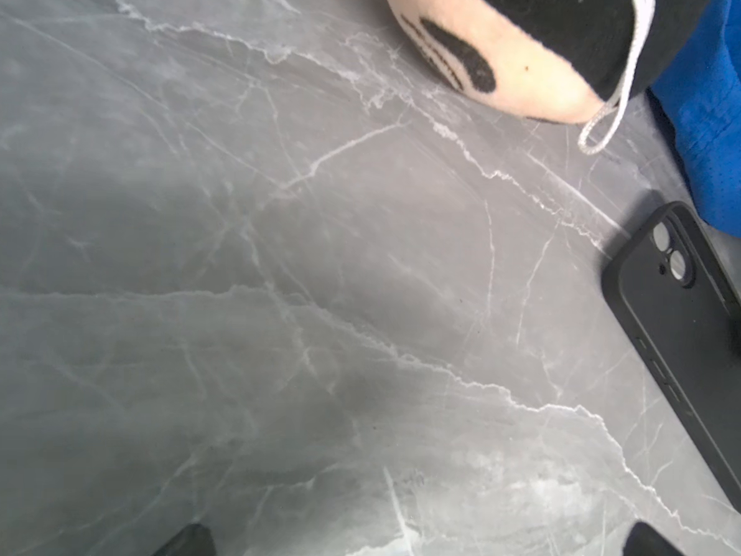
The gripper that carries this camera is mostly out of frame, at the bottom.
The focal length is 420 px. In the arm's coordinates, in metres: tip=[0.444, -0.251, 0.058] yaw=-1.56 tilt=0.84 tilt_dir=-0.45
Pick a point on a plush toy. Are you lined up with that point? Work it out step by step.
Plush toy: pixel (550, 20)
Spot straight below the gripper: (356, 517)
Error right in the picture ≈ 0.029 m
Error up in the picture ≈ 0.130 m
Picture right, in the arm's axes = (cos(yaw), sin(yaw)) = (cos(-1.56), sin(-1.56)) = (0.011, -1.000)
Picture up, in the arm's axes = (-sin(yaw), cos(yaw)) = (1.000, 0.011)
Move = error right × picture right + error up × picture up = 0.029 × (0.011, -1.000) + 0.130 × (1.000, 0.011) = (0.130, -0.028) m
New position = tip + move = (0.444, -0.251) + (0.130, -0.028) = (0.574, -0.279) m
Distance to move = √(0.130² + (-0.028)²) = 0.133 m
Lined up (within 0.02 m)? 0.133 ≥ 0.02, so no
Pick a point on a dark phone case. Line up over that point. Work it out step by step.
Dark phone case: pixel (687, 322)
Spot straight below the gripper: (356, 517)
Error right in the picture ≈ 0.180 m
Error up in the picture ≈ 0.077 m
Picture right, in the arm's axes = (cos(yaw), sin(yaw)) = (cos(-1.56), sin(-1.56)) = (0.011, -1.000)
Picture up, in the arm's axes = (-sin(yaw), cos(yaw)) = (1.000, 0.011)
Move = error right × picture right + error up × picture up = 0.180 × (0.011, -1.000) + 0.077 × (1.000, 0.011) = (0.079, -0.179) m
New position = tip + move = (0.444, -0.251) + (0.079, -0.179) = (0.523, -0.430) m
Distance to move = √(0.079² + (-0.179)²) = 0.196 m
Lined up already (within 0.02 m)? 0.196 ≥ 0.02, so no
